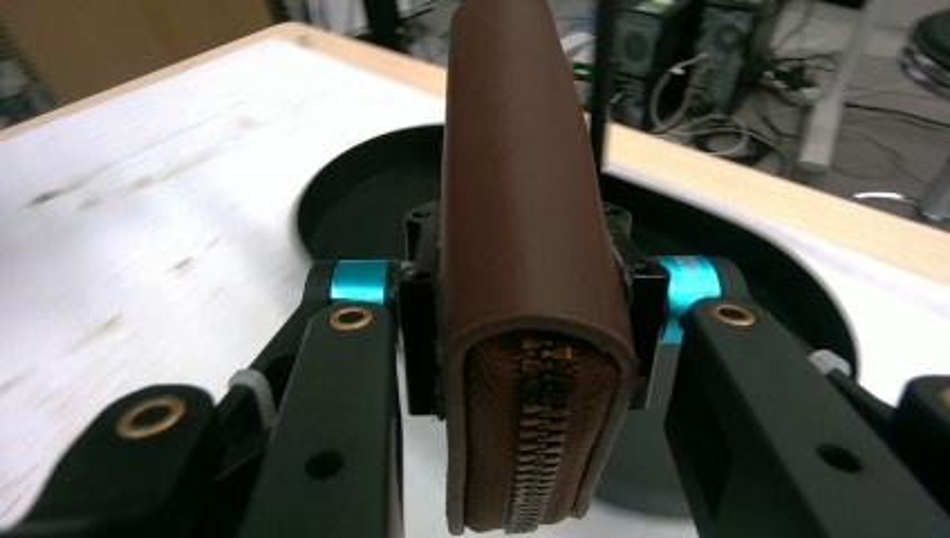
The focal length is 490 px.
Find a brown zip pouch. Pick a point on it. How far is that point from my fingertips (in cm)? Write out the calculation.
Where the fingertips would meet: at (512, 296), depth ≈ 11.2 cm
Brown zip pouch: at (538, 362), depth ≈ 7.4 cm
Forward = object depth - fingertip depth = 7.4 - 11.2 = -3.8 cm
Right of the fingertips ≈ 0.1 cm
Down from the fingertips ≈ 0.8 cm
Straight-line distance = √(forward² + right² + down²) = √((-3.8)² + 0.1² + 0.8²) = 3.9 cm
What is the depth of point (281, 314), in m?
0.267
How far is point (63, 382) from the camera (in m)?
0.248
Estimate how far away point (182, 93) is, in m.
0.487
